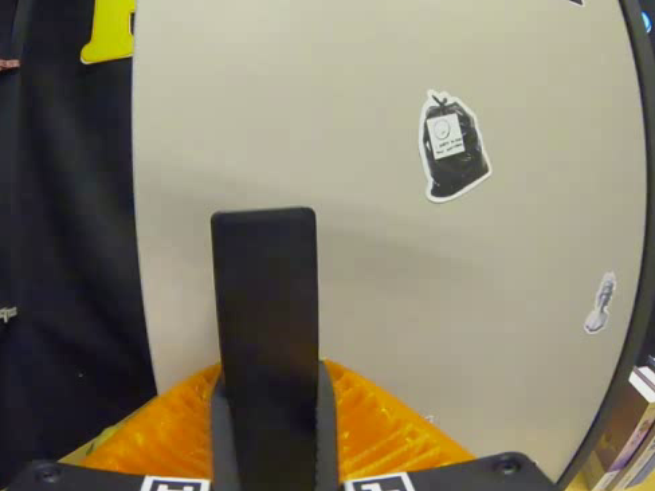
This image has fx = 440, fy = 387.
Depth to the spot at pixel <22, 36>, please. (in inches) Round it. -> 27 in.
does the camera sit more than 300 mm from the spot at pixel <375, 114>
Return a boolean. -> False
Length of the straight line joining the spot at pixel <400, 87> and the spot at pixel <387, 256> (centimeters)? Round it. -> 7 cm.
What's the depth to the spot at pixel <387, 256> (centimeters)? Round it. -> 15 cm.
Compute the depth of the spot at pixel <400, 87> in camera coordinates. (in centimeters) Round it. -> 14 cm.
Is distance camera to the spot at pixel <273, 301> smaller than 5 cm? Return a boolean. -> False
